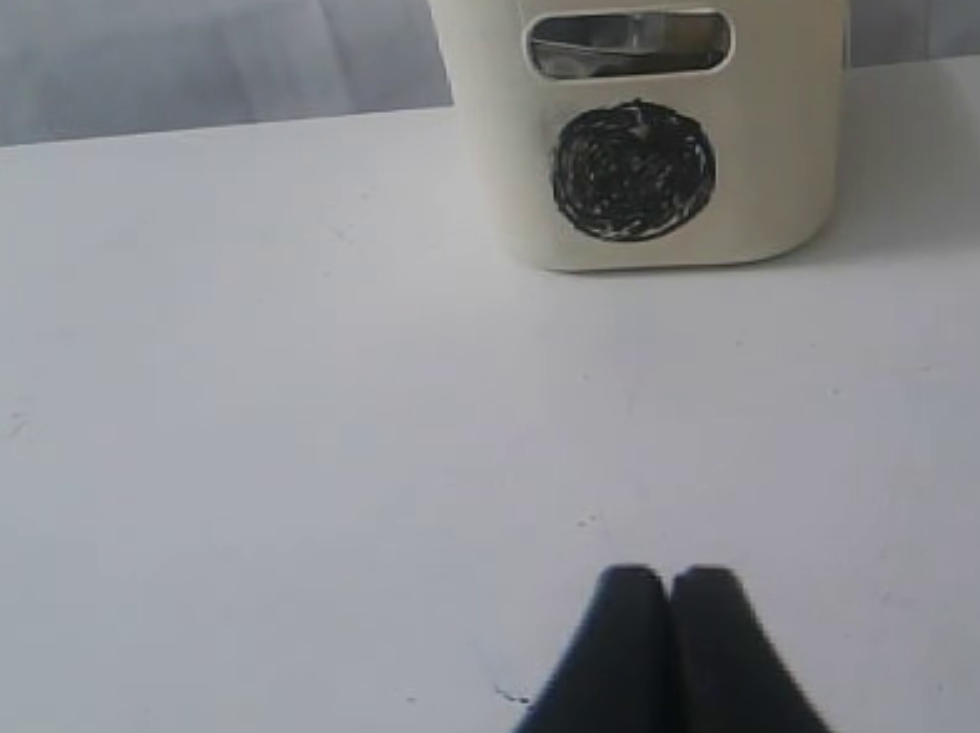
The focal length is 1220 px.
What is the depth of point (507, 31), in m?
0.461
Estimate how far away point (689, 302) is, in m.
0.507
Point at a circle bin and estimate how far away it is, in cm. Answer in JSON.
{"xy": [674, 160], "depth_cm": 48.9}
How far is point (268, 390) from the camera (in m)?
0.480
